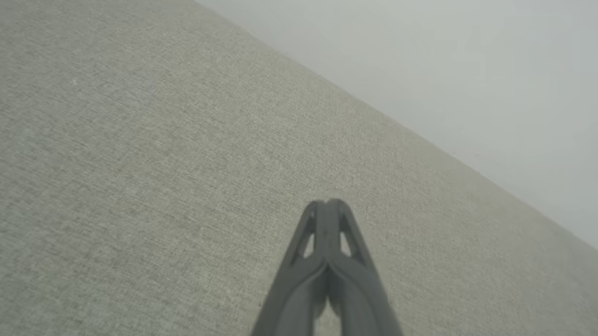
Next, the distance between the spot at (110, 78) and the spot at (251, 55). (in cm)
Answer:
roughly 16.6 cm
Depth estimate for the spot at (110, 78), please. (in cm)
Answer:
Approximately 26.6 cm.
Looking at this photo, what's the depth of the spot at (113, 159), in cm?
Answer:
21.9 cm or so.
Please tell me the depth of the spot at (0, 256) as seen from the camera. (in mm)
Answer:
163 mm from the camera.
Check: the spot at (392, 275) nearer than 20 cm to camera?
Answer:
no
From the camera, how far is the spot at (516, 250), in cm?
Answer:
35.2 cm, roughly.
